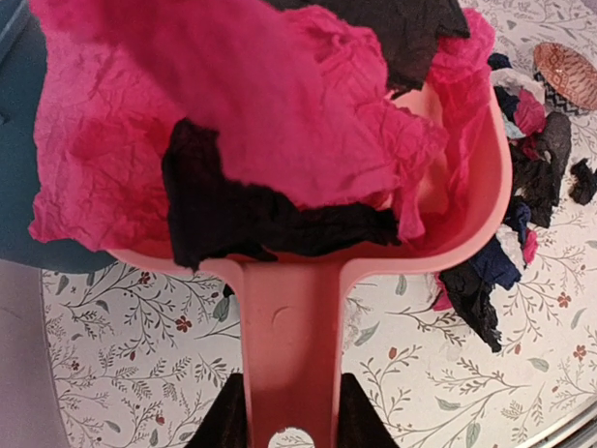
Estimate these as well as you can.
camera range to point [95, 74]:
2.5 in
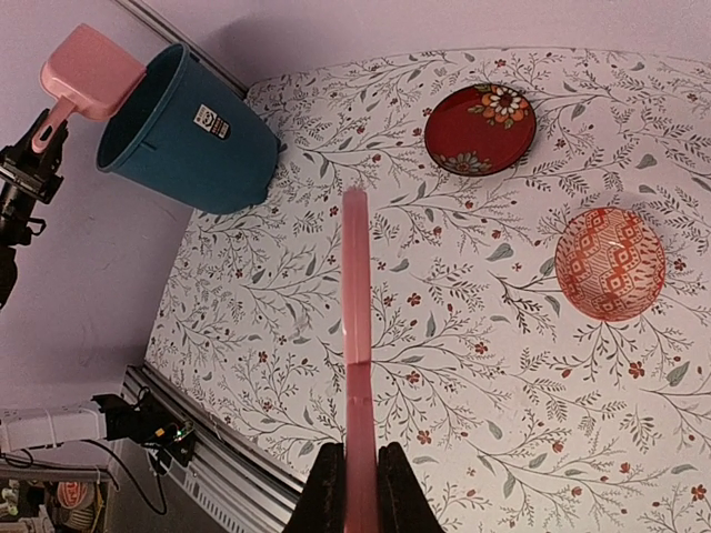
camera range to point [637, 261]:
12.8 in
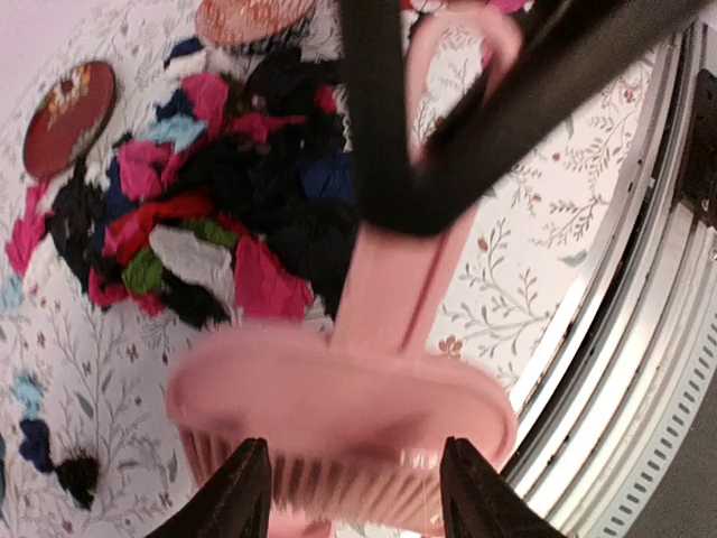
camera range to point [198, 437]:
4.5 in
